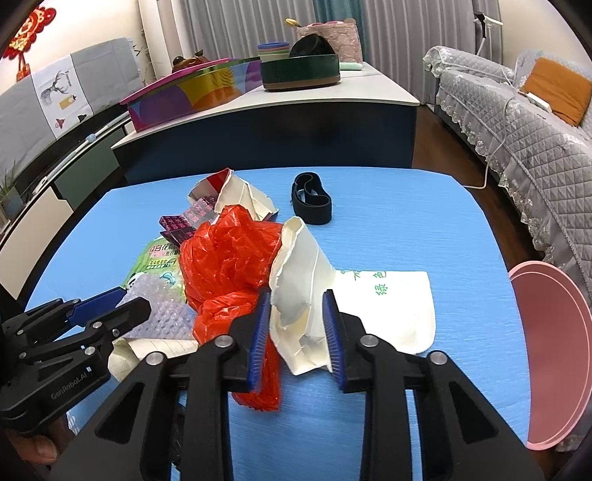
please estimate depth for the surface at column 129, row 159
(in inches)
Close to 15.0 inches.
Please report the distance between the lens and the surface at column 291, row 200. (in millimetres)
Roughly 258 millimetres.
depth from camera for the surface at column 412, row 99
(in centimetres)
I'd say 24.0 centimetres.
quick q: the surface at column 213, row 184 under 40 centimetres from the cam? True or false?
True
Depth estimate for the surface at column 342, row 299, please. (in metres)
0.169 metres.
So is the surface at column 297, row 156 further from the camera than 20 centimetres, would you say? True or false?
True
